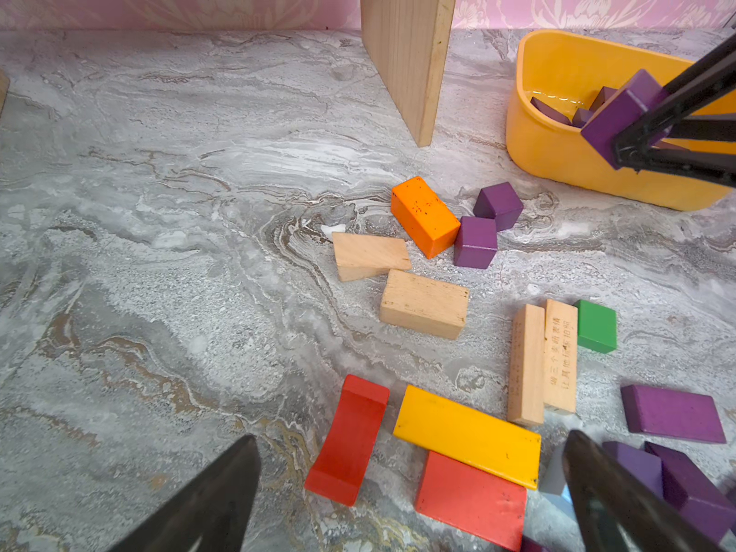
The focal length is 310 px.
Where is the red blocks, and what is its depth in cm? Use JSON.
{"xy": [472, 497], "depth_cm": 17.8}
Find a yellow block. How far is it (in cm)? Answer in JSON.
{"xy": [468, 435], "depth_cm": 19.2}
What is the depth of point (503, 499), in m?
0.179
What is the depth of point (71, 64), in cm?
33.8
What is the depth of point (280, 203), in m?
0.279
